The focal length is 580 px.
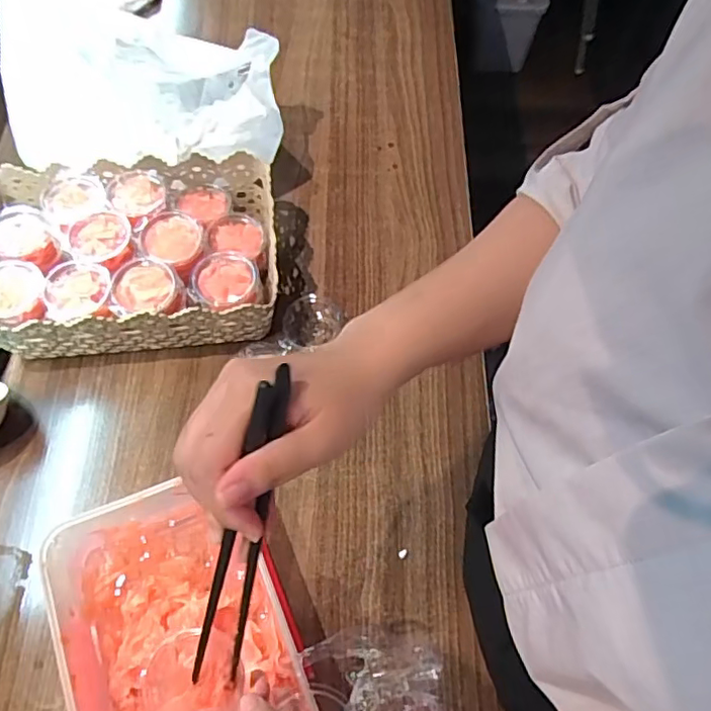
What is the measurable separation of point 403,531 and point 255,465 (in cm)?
31.4

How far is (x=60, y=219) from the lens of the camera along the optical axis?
603 mm

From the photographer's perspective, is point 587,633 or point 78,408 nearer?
point 587,633

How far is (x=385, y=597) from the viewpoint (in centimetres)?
51.2

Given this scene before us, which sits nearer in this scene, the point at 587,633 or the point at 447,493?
the point at 587,633

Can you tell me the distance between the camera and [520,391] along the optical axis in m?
0.274

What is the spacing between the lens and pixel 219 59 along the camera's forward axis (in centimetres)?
68.3

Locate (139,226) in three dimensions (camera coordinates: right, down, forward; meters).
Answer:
(-0.212, -0.124, 0.585)

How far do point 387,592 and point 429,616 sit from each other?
0.139ft

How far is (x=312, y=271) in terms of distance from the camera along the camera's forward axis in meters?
0.681

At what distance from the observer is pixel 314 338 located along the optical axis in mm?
636

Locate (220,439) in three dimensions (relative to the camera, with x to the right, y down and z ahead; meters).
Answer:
(-0.061, 0.039, 0.264)

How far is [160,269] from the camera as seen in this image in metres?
0.571

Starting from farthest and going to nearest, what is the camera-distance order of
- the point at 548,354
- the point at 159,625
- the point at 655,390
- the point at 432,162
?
the point at 432,162 > the point at 159,625 > the point at 548,354 > the point at 655,390

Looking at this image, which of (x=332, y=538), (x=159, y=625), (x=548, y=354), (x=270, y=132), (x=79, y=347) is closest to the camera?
(x=548, y=354)

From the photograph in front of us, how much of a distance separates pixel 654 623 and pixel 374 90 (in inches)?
31.02

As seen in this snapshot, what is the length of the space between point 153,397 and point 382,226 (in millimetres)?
333

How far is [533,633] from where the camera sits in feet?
0.923

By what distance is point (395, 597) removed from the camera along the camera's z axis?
0.513 metres

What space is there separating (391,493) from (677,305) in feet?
1.299

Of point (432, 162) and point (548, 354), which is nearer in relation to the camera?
point (548, 354)

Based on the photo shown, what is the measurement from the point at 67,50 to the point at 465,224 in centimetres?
49.5

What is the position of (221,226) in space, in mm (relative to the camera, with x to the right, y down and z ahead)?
(-140, -133, 626)
